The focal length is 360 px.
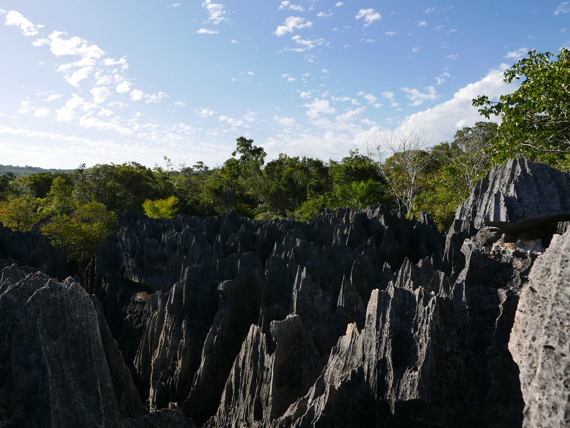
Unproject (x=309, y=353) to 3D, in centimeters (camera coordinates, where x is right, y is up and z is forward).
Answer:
(38, -221, 573)

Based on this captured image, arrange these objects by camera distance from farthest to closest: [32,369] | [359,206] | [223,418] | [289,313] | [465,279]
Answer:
[359,206] → [289,313] → [223,418] → [465,279] → [32,369]

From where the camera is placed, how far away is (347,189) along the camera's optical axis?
2683cm

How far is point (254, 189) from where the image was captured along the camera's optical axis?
36094 millimetres

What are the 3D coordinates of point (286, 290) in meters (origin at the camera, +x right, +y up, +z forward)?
(0.03, -1.76, 8.36)

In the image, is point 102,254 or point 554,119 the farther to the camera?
point 102,254

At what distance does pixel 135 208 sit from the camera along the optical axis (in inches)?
1267

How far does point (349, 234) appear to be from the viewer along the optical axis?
13.3 metres

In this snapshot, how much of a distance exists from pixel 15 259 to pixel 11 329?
41.1 feet

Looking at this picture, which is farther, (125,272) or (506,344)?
(125,272)

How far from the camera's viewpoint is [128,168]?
106ft

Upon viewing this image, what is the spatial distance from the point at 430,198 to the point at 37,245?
20.4 metres

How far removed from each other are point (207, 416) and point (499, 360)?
5.93m

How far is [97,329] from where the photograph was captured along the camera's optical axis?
4109 mm

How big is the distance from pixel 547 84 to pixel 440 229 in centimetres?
860

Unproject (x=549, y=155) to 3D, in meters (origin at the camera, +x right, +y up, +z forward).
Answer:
(9.08, 2.02, 12.40)

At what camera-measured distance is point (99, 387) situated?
383 centimetres

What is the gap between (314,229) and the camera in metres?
15.4

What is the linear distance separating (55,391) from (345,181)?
2797 centimetres

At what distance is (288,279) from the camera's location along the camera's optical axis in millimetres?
8461

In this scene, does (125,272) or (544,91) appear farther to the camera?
(125,272)

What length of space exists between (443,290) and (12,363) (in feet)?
17.2

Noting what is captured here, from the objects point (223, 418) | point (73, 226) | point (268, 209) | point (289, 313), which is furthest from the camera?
point (268, 209)
